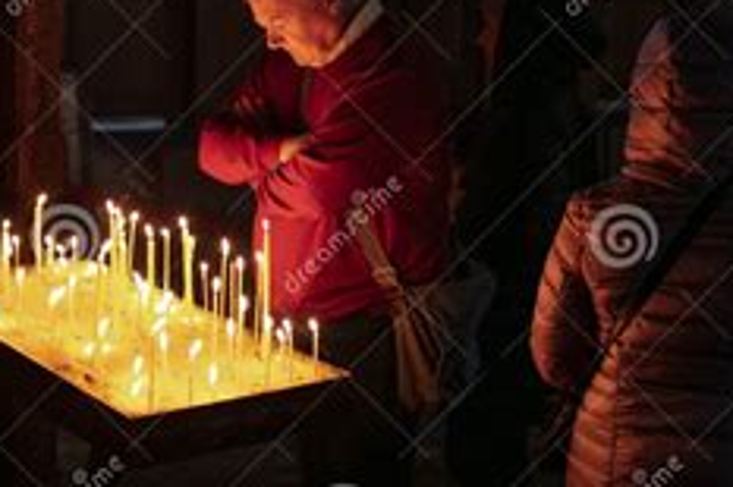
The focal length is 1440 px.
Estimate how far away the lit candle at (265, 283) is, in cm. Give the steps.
Opposite edges: (263, 220), (265, 332)
Physical size ≈ 31.8 cm
Size in the image = √((265 − 263)² + (332 − 220)²) = 112 px
Distance from the camera = focal length × physical size / size in the image = 1440 × 31.8 / 112 = 408.9 cm
